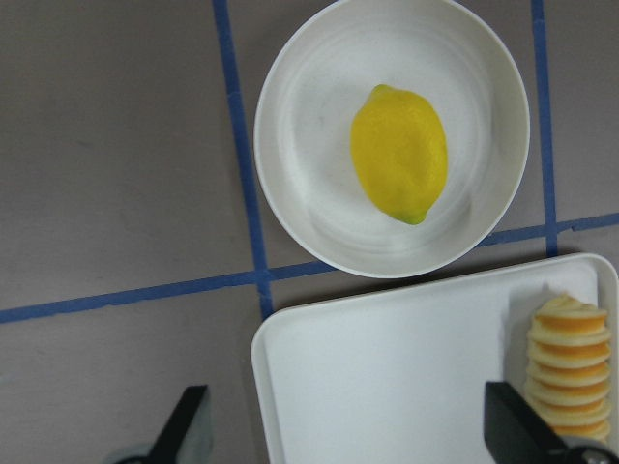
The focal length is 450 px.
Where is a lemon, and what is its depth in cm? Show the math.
Position in the image: (398, 144)
Edge pixels: (373, 203), (425, 99)
Size in the image = sqrt((425 - 373)**2 + (203 - 99)**2) = 116 px
True size ~ 7.3 cm
Distance = focal length * true size / size in the image = 450 * 7.3 / 116 = 28.3 cm
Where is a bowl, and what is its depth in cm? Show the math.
Position in the image: (427, 47)
Edge pixels: (254, 139), (528, 139)
Size in the image = 528 - 254 = 274 px
True size ~ 19.6 cm
Distance = focal length * true size / size in the image = 450 * 19.6 / 274 = 32.2 cm
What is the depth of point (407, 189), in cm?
28.6
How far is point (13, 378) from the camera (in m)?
0.34
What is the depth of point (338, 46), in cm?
31.8
